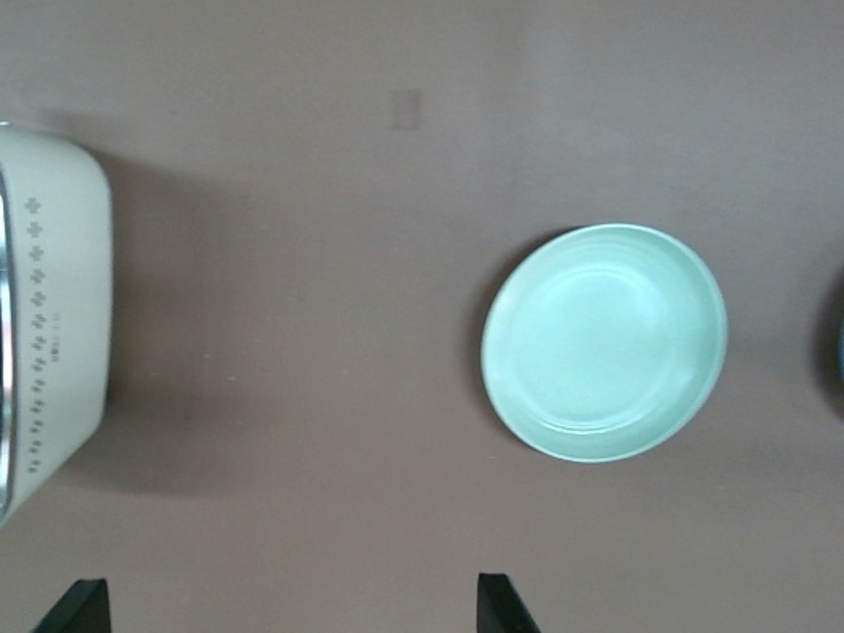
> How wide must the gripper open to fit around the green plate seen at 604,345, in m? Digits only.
0.201
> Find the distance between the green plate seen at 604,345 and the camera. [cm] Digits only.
51.7
